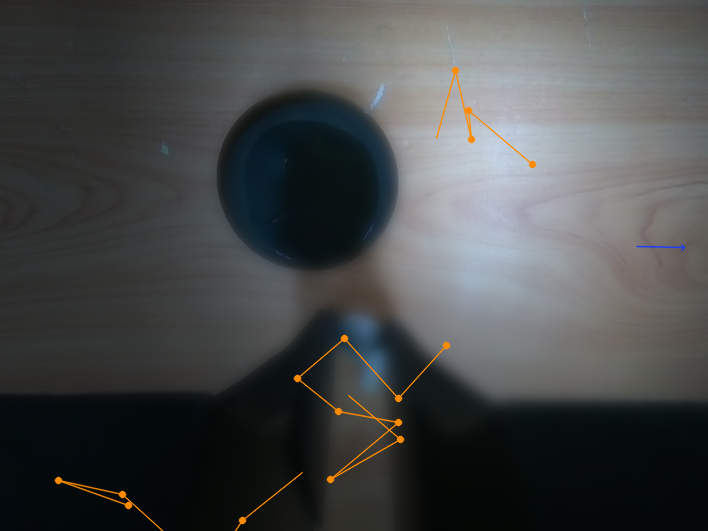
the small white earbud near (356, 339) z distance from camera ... 145 millimeters.
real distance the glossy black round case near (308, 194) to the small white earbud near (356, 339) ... 55 millimeters.
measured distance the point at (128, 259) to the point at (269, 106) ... 74 millimeters.
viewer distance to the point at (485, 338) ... 155 millimeters.
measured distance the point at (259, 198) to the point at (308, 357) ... 43 millimeters.
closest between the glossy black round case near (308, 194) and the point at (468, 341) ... The glossy black round case near (308, 194).
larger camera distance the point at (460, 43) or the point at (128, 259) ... The point at (128, 259).
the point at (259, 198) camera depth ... 113 millimeters.
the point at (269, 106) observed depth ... 107 millimeters.
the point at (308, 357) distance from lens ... 102 millimeters.
